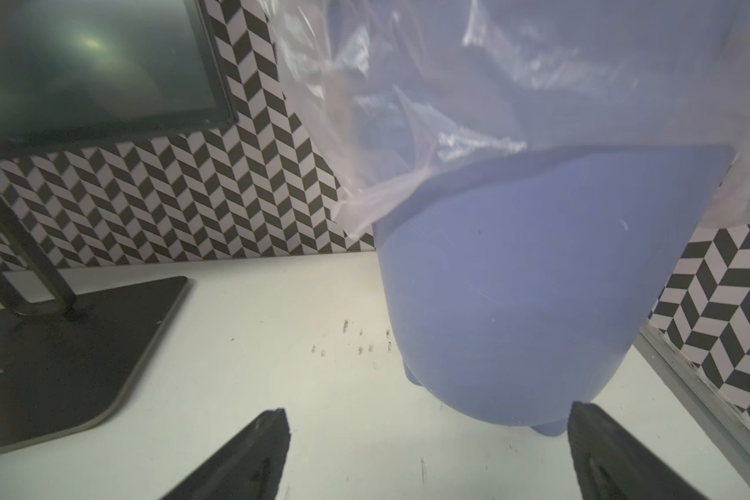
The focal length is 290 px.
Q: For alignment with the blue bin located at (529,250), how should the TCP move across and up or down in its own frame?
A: 1.8in right, then 1.4in up
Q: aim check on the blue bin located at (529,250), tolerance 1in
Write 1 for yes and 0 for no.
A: 0
